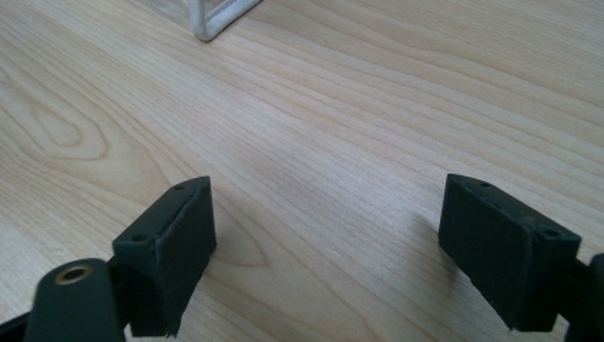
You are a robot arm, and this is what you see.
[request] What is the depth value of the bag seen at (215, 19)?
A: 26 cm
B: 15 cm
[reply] B
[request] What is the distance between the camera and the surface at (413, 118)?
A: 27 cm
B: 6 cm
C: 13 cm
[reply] C
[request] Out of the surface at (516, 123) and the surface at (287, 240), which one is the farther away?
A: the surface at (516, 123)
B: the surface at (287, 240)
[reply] A
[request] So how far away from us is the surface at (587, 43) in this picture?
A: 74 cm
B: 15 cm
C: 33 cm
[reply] B
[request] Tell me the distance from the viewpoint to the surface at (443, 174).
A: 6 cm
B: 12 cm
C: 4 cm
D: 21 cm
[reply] B
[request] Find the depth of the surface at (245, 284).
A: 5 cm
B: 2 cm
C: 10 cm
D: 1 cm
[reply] C
